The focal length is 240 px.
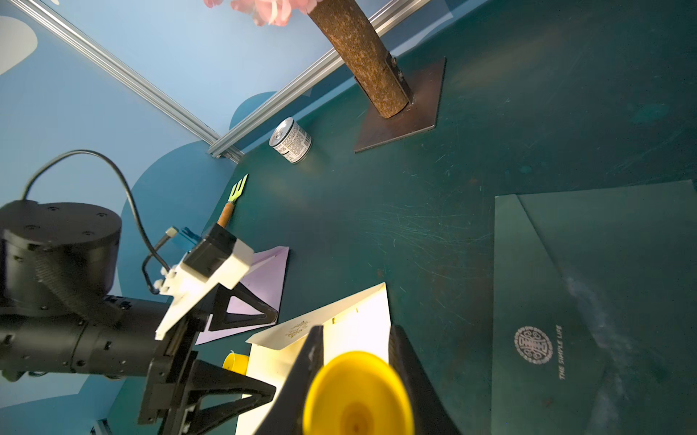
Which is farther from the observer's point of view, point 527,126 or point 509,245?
point 527,126

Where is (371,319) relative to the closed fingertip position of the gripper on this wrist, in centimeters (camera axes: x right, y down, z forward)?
(1.8, 5.9, 15.4)

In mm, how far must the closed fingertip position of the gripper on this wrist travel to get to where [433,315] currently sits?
145

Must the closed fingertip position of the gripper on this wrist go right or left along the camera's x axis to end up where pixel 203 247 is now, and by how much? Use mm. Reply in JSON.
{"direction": "left", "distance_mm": 130}

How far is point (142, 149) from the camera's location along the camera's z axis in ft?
2.183

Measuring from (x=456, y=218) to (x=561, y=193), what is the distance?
0.273 feet

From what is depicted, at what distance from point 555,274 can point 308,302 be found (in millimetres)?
256

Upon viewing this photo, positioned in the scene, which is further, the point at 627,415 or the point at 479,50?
the point at 479,50

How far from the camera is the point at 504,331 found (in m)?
0.179

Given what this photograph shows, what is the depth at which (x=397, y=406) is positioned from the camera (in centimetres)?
6.3

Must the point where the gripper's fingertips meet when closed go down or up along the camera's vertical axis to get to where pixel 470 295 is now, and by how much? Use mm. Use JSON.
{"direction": "down", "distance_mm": 21}

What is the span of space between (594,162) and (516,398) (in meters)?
0.178

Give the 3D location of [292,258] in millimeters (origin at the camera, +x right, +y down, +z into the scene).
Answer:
(-89, 81, 387)

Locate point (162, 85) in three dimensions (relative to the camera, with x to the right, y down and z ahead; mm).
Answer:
(-539, -318, 702)

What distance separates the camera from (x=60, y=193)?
0.542 metres

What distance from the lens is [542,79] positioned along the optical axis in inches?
10.44

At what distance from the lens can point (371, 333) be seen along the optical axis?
24.0cm

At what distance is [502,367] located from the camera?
0.556 feet

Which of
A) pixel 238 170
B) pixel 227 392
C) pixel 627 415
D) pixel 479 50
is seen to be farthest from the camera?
pixel 238 170

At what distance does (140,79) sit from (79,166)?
266 mm

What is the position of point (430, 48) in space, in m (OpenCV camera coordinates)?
(0.148, -0.260, 0.439)

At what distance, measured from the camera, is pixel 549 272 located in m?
0.180

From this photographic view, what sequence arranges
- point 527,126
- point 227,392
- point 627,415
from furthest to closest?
point 527,126
point 227,392
point 627,415

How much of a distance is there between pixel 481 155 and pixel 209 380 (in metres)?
0.333

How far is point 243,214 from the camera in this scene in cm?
59.9

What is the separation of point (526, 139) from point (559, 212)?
0.082 m

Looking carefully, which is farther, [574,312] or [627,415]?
[574,312]
